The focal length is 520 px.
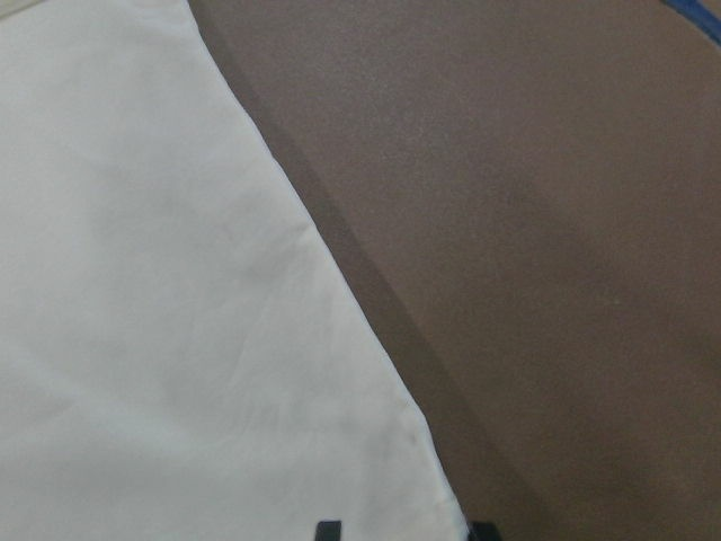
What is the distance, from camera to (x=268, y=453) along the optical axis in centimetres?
17.4

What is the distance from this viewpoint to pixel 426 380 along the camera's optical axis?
173 mm

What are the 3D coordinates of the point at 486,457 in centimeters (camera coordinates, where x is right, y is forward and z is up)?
(3.9, 16.3, -5.9)

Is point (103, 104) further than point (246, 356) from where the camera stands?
Yes

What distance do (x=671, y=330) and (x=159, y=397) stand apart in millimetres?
174

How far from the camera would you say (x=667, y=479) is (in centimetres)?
15.1

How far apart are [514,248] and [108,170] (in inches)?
6.73

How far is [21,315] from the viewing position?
0.688 feet

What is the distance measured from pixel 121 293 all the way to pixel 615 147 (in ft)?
0.633

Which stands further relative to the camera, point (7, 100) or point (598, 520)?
point (7, 100)

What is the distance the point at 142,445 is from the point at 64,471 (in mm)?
31

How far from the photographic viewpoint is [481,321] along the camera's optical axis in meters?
0.176

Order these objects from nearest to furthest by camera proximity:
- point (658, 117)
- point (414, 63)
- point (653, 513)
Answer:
1. point (653, 513)
2. point (658, 117)
3. point (414, 63)

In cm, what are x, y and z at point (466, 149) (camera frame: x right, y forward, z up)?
(3.9, 19.6, 4.5)

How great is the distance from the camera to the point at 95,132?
232 millimetres

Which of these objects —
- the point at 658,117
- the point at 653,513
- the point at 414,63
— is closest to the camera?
the point at 653,513

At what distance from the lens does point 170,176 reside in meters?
0.216

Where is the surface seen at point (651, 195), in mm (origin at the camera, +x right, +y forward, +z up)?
(98, 177, 25)

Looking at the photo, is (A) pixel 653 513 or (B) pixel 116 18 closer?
(A) pixel 653 513

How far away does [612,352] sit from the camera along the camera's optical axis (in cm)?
16.4

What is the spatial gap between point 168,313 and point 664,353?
0.562ft

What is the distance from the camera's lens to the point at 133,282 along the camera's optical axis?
0.672 ft
